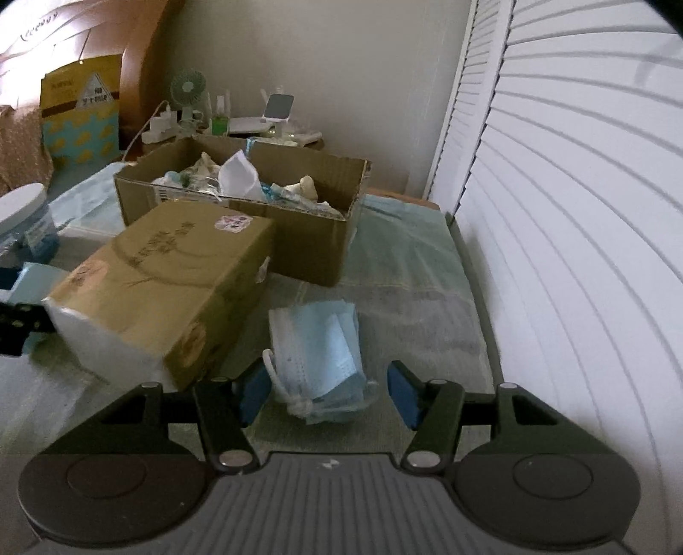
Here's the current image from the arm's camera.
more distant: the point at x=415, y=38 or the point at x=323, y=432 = point at x=415, y=38
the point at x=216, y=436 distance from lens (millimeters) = 63
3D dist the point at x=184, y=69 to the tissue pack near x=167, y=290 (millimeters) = 1024
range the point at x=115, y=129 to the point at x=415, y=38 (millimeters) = 878
